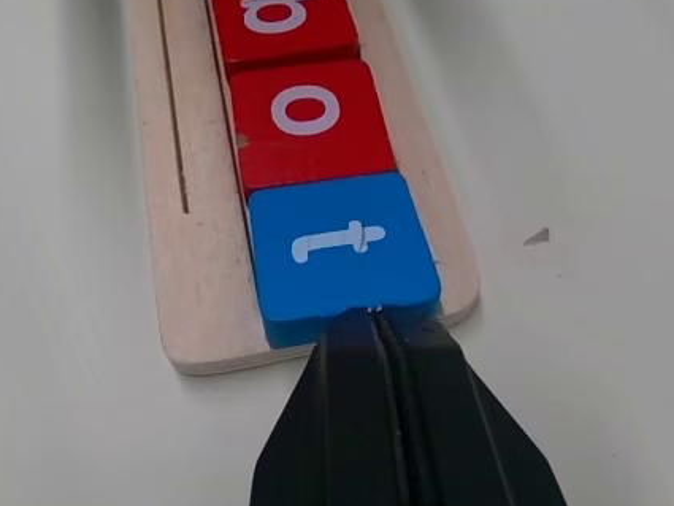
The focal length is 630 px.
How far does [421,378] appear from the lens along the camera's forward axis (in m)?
0.072

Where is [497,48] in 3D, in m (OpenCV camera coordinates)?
(0.038, -0.048, 0.151)

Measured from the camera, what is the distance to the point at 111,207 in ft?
0.420

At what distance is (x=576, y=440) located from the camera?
0.109 meters

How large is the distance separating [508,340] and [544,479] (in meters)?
0.053

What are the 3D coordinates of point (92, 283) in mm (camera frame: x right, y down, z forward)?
(-48, 6, 120)

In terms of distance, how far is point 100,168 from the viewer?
132 mm

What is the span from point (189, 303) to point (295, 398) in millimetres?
42

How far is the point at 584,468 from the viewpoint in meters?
0.107

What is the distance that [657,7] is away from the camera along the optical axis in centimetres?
15.8

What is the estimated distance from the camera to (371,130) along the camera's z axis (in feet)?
0.390

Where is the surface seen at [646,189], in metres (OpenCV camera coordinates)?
(0.065, -0.013, 0.133)

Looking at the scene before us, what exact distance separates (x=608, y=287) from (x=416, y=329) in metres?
0.057

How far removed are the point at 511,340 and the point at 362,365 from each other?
0.051 meters

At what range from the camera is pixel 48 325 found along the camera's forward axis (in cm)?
11.6

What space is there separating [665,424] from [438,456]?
67mm

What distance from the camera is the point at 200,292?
112 millimetres
